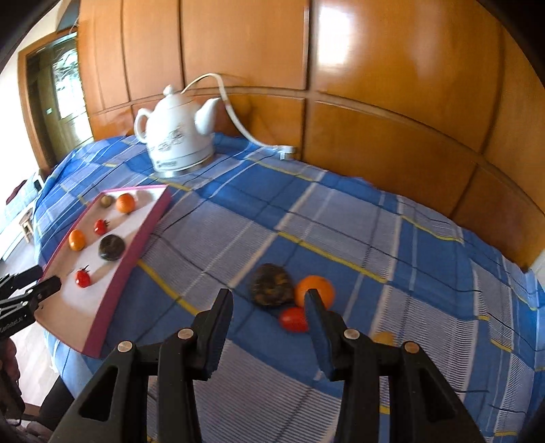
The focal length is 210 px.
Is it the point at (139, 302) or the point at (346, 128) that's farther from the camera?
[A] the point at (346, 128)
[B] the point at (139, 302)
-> A
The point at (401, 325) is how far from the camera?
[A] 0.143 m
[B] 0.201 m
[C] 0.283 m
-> B
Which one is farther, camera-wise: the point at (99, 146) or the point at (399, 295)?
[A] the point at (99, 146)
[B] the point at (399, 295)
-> A
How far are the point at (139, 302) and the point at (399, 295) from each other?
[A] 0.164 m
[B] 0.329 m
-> B
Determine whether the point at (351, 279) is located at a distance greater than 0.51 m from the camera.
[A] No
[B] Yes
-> A
